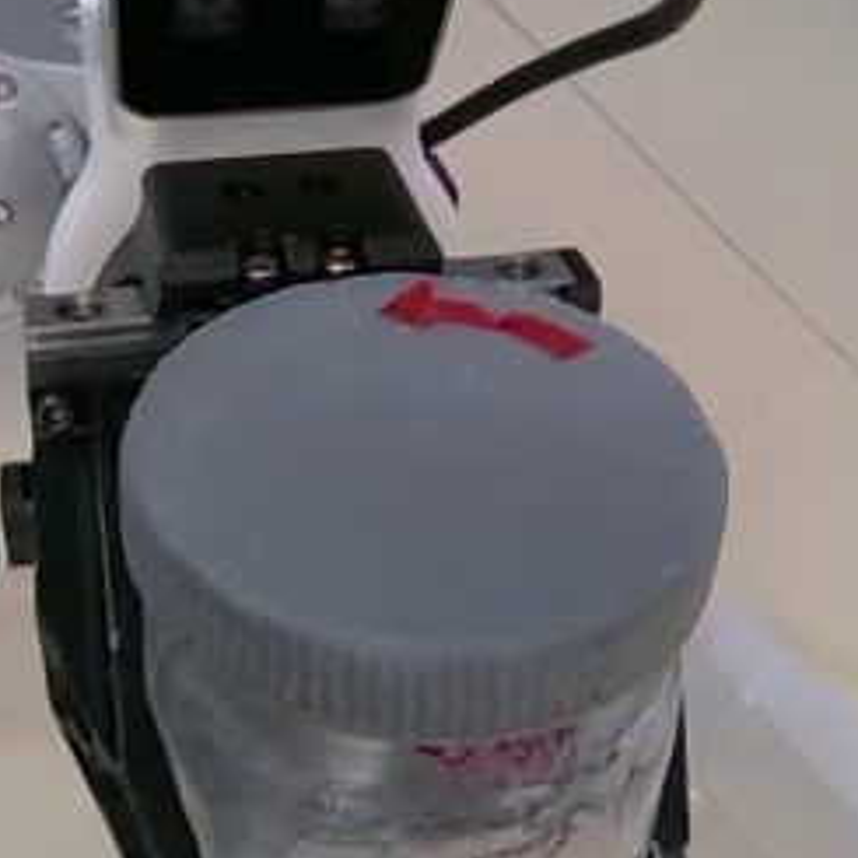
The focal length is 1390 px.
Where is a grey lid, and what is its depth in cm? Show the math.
Location: (407, 534)
Edge pixels: (124, 491), (722, 527)
Apparent span = sqrt((722 - 124)^2 + (527 - 491)^2) = 599 px
Physical span: about 4.2 cm
Depth = focal length * physical span / apparent span = 1390 * 4.2 / 599 = 9.7 cm
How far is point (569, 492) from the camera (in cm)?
9.8
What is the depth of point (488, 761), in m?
0.095
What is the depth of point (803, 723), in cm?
32.4
